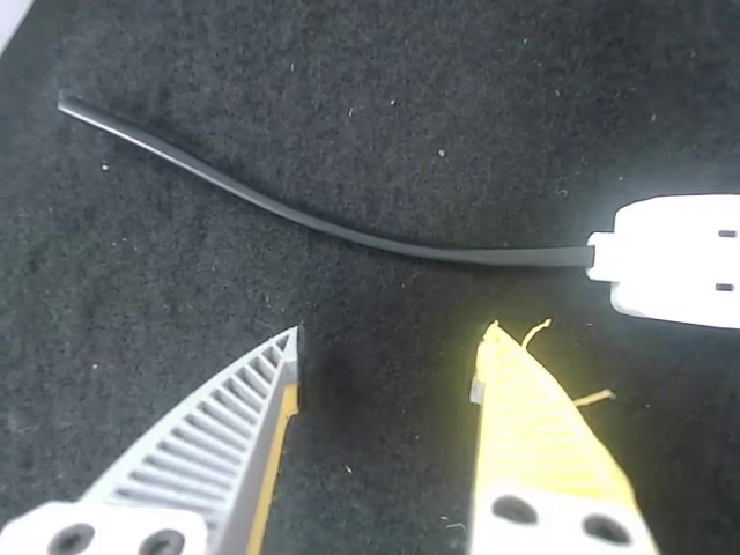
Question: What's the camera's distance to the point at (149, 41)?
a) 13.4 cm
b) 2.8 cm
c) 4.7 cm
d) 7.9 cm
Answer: a)

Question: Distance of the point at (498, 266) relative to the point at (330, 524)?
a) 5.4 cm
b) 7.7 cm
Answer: b)

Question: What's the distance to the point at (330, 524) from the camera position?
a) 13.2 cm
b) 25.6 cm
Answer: a)

